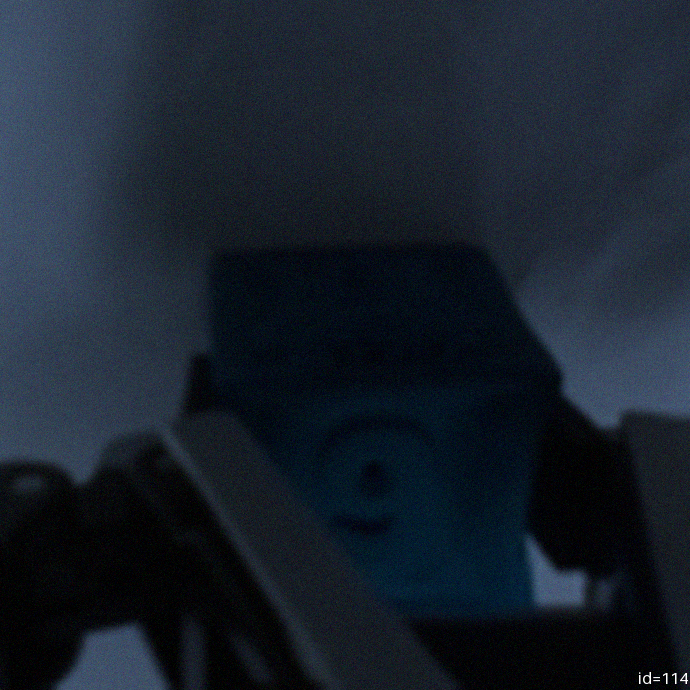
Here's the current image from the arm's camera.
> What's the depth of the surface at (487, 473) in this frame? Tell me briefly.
Maybe 141 mm.
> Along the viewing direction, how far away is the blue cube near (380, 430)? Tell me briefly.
About 135 mm.
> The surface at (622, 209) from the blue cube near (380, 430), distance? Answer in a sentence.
It comes to 77 mm.
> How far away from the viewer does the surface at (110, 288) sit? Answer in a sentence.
I'd say 176 mm.
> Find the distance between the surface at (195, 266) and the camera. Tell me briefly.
About 176 mm from the camera.
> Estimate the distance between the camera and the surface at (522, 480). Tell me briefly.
143 mm.
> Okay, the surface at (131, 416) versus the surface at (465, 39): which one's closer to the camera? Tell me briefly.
Closer: the surface at (465, 39)
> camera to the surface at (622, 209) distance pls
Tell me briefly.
Looks like 180 mm.
